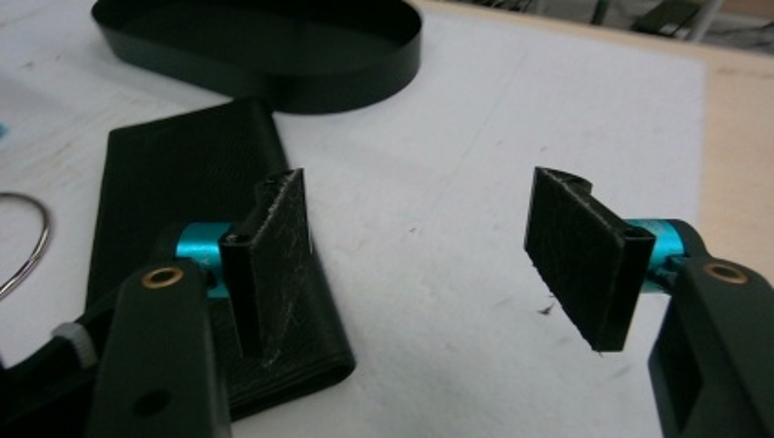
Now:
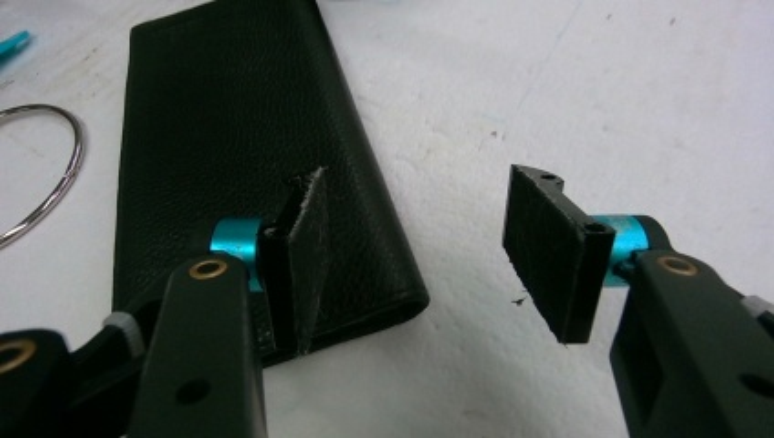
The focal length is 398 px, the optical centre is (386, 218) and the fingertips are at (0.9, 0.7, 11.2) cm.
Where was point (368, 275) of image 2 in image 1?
[308, 340]
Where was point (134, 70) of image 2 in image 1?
[110, 167]
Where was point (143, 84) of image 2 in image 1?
[118, 179]
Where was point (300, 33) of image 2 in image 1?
[260, 145]
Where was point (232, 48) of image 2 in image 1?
[201, 153]
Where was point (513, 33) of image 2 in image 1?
[430, 151]
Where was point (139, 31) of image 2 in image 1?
[118, 135]
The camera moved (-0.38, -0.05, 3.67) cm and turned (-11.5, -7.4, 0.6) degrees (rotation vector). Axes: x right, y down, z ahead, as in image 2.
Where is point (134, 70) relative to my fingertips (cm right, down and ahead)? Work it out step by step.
Match in image 1: (110, 167)
Lens distortion: small
With the camera's turn undone = (110, 167) rotated by (11.5, 7.4, -0.6) degrees = (169, 92)
Shift in x = 169 - 134 = 35 px
Pixels from centre = 169 - 386 = -217 px
Depth = (focal length * move right - pixels from centre * move ahead) / shift = (398 * (-0.38) - (-217) * 3.67) / 35 = (-151.24 - (-796.39)) / 35 = 645.15 / 35 = 18.4 cm
Right of the camera ≈ -11.8 cm
Down from the camera ≈ -6.9 cm
From the fingertips = (right, down, depth) - fingertips = (-11.8, -6.9, 18.4) - (0.9, 0.7, 11.2) = (-12.7, -7.6, 7.2) cm
Between the fingers? no
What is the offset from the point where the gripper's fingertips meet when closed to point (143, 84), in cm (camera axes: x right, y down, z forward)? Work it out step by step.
Match in image 1: (118, 179)
Lens distortion: small
With the camera's turn undone = (118, 179) rotated by (11.5, 7.4, -0.6) degrees = (178, 104)
Shift in x = 178 - 143 = 35 px
Pixels from centre = 178 - 386 = -208 px
Depth = (focal length * move right - pixels from centre * move ahead) / shift = (398 * (-0.38) - (-208) * 3.67) / 35 = (-151.24 - (-763.36)) / 35 = 612.12 / 35 = 17.5 cm
Right of the camera = (x - centre x) * depth / focal length = (143 - 386) * 17.5 / 398 = -10.7 cm
Down from the camera = (y - centre y) * depth / focal length = (84 - 218) * 17.5 / 398 = -5.9 cm
From the fingertips = (right, down, depth) - fingertips = (-10.7, -5.9, 17.5) - (0.9, 0.7, 11.2) = (-11.6, -6.6, 6.3) cm
Between the fingers? no
